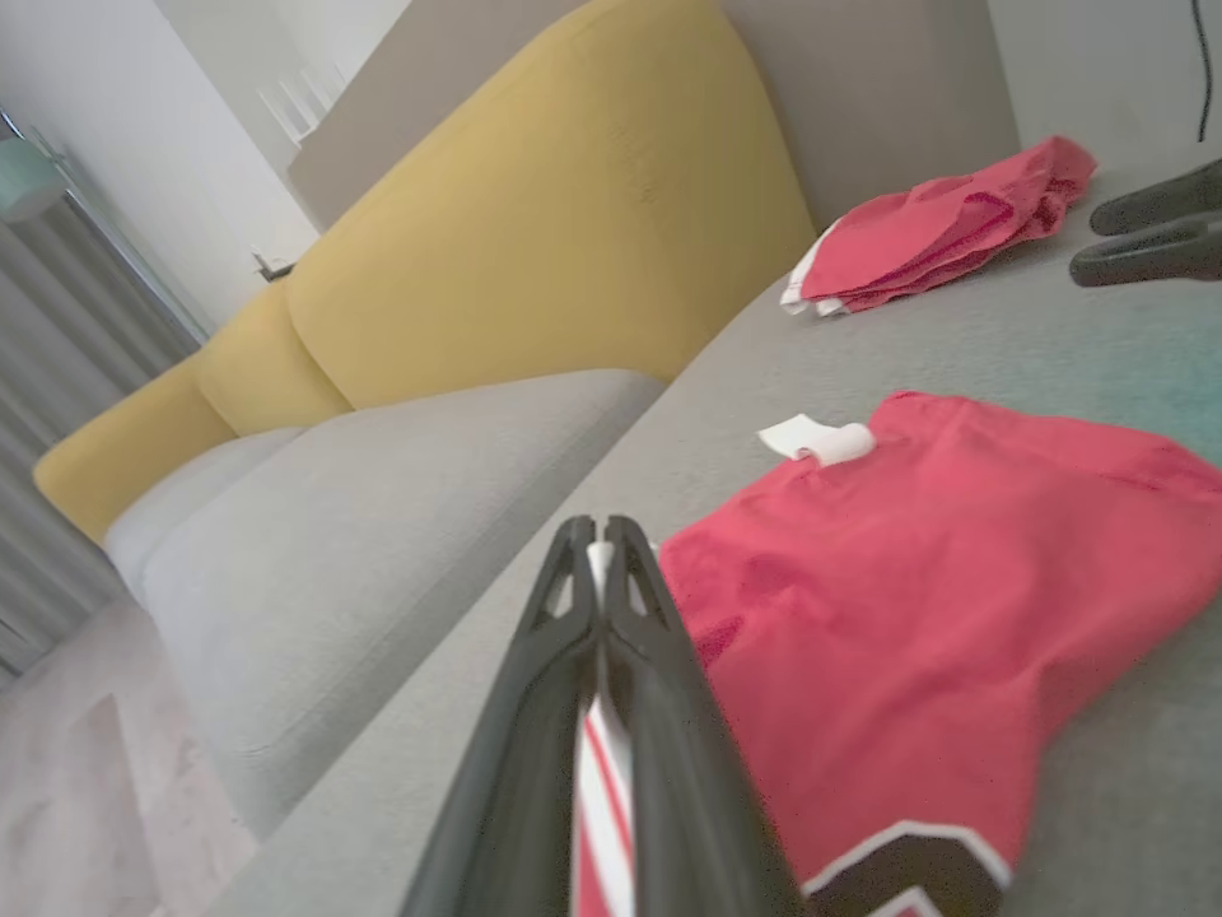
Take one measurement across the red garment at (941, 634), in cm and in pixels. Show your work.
Actual size ≈ 12.6 cm
Opposite edges: (742, 491), (1064, 722)
Size in the image = sqrt((1064 - 742)^2 + (722 - 491)^2) = 396 px
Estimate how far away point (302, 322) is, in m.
1.36
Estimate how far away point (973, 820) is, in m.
0.13
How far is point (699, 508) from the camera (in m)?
0.31
